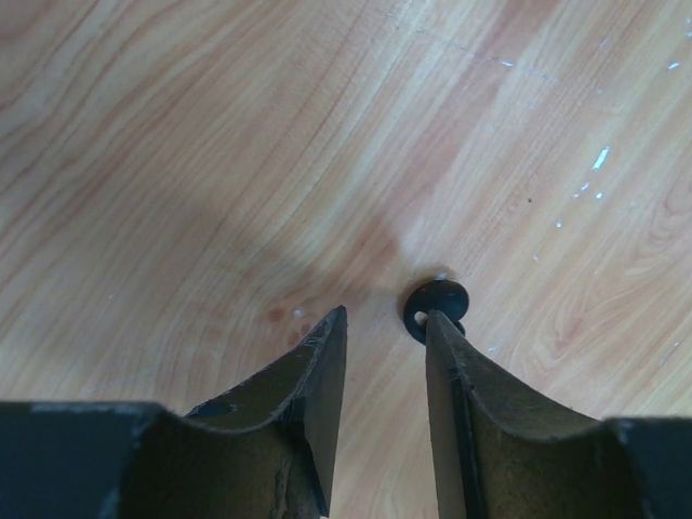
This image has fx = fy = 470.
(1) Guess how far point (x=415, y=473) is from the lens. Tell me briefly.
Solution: The image puts point (x=415, y=473) at a depth of 19.7 cm.
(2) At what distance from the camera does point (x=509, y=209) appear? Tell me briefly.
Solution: The camera is separated from point (x=509, y=209) by 15.9 cm.
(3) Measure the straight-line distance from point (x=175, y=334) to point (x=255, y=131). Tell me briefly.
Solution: distance from point (x=175, y=334) to point (x=255, y=131) is roughly 7.1 cm
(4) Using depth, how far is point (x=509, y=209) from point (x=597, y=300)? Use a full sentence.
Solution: A string stretched from point (x=509, y=209) to point (x=597, y=300) would measure 5.9 cm.
